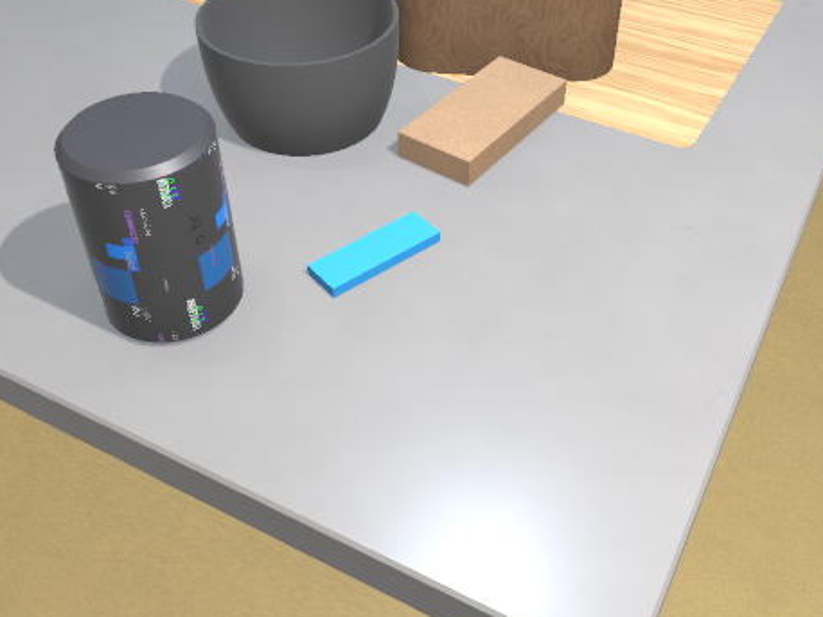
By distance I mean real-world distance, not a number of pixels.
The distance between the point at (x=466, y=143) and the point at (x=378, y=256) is 10.6 cm.
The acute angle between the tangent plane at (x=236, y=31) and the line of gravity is 6 degrees.
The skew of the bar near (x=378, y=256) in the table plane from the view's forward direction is 53 degrees.
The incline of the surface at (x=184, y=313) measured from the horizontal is 90 degrees.
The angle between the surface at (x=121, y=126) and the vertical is 90 degrees.
